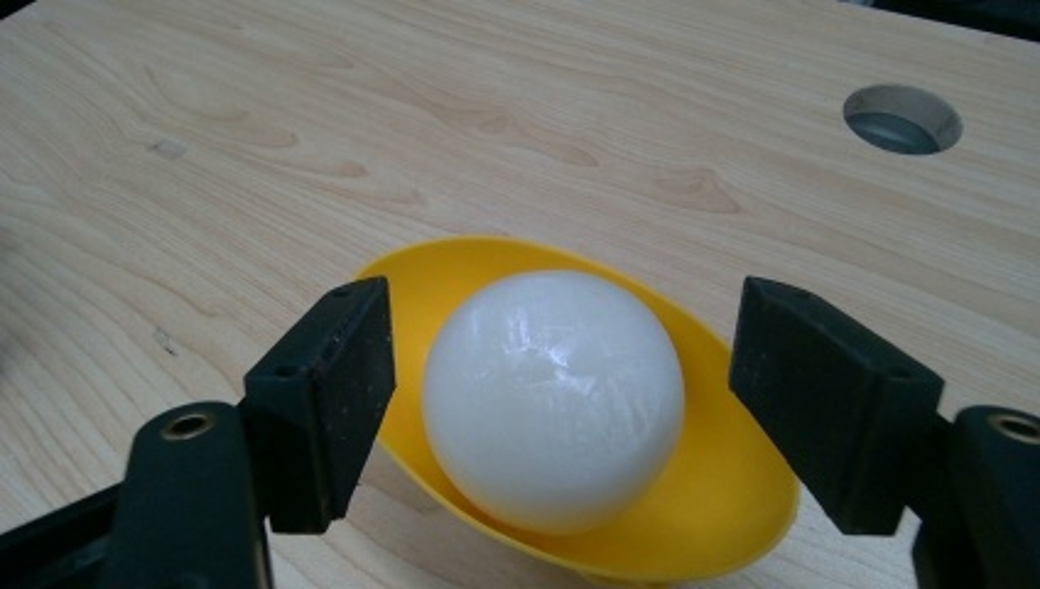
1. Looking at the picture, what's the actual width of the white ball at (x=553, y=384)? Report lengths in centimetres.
about 6.4 centimetres
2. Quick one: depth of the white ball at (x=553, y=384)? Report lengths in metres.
about 0.124 metres
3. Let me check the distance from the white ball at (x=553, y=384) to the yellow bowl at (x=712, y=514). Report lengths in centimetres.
about 5.0 centimetres
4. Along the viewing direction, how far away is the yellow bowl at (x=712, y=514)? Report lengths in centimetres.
about 12.8 centimetres
